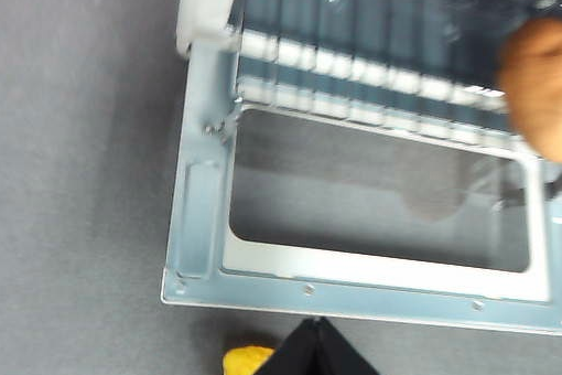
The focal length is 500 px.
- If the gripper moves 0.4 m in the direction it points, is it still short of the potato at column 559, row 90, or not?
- No.
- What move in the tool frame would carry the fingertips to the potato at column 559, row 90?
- In gripper coordinates, the offset from the fingertips to the potato at column 559, row 90 is 136 mm to the right, 47 mm up and 188 mm forward.
